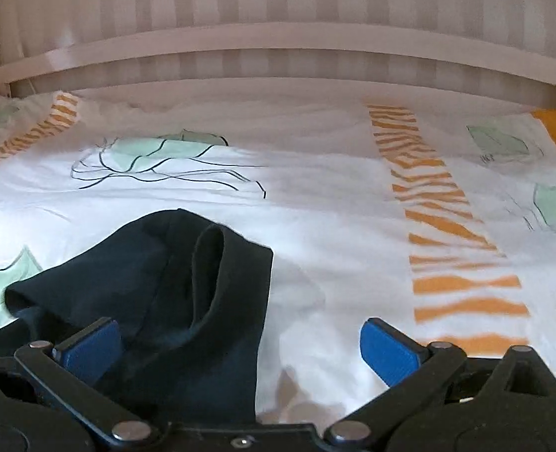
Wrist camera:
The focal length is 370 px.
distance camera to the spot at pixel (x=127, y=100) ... 0.892 m
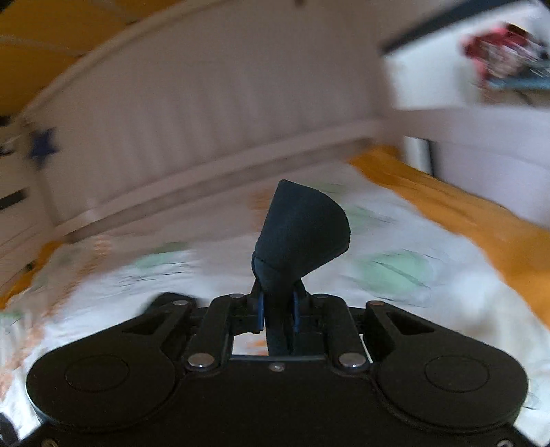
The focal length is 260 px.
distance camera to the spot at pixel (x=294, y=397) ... 0.045 m
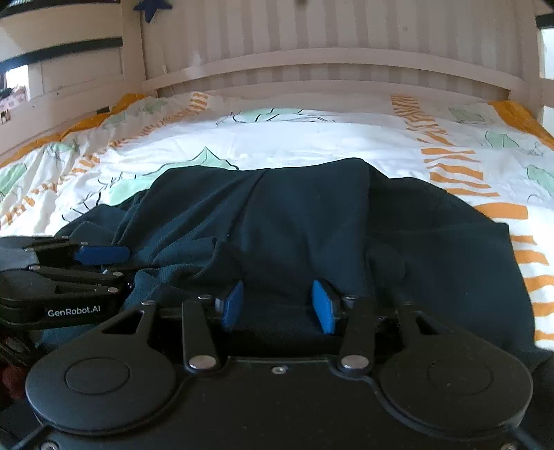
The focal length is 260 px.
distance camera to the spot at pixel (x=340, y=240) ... 0.138 m
